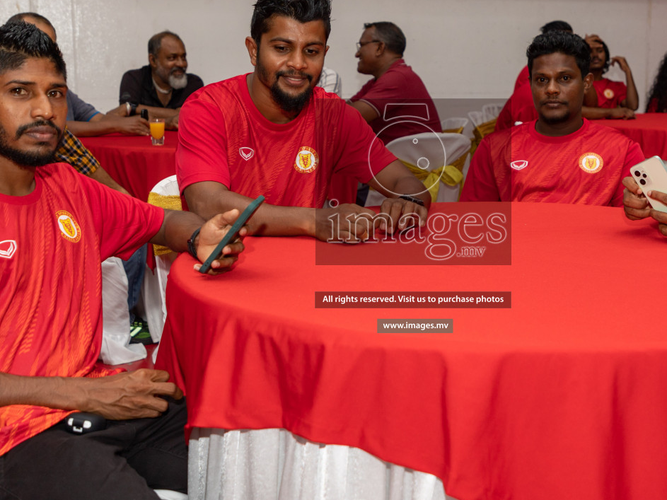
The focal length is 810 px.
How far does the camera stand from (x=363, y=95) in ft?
15.6

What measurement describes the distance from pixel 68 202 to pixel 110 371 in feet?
1.20

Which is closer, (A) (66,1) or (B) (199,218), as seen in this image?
(B) (199,218)

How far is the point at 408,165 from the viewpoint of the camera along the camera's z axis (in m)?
2.71

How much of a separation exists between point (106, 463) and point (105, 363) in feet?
6.03

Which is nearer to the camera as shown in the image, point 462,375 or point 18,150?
point 462,375

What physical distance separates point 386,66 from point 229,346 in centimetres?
411

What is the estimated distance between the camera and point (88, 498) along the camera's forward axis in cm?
136

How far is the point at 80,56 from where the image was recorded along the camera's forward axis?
228 inches

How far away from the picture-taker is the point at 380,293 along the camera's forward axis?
1.47 metres

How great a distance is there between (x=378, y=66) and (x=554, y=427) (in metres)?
4.36

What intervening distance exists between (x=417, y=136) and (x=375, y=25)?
1.81m

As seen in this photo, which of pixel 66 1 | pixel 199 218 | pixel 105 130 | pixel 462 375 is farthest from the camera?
pixel 66 1

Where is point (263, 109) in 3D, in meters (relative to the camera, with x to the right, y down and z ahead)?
(-0.20, -0.41, 2.39)

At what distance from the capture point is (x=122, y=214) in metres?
1.86

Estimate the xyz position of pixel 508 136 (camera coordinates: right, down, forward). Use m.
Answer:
(0.66, -0.42, 2.98)

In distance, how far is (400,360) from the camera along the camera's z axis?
1.20 metres

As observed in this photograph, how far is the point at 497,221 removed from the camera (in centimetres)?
213

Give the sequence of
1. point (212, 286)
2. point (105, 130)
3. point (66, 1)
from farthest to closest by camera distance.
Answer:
1. point (66, 1)
2. point (105, 130)
3. point (212, 286)

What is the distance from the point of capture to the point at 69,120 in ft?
14.5

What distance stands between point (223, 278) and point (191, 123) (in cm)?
81

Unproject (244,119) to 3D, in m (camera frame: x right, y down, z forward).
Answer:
(-0.26, -0.38, 2.36)

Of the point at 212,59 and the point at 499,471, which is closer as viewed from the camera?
the point at 499,471
